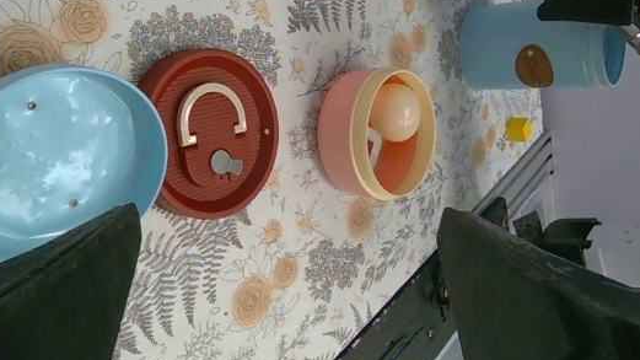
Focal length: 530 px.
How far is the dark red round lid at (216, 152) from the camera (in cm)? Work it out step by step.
True span: about 11.3 cm
Opposite edges: (200, 49), (226, 216)
Span in the image = sqrt((226 - 200)^2 + (216 - 49)^2) = 169 px
Distance from the camera = focal length * true span / span in the image = 530 * 11.3 / 169 = 35.4 cm
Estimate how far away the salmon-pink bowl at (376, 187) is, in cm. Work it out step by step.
True span: about 10.7 cm
Opposite edges: (376, 69), (376, 198)
Span in the image = 198 - 69 = 129 px
Distance from the camera = focal length * true span / span in the image = 530 * 10.7 / 129 = 44.0 cm
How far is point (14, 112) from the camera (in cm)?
26.0
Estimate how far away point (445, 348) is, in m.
0.647
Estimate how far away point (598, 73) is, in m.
0.541
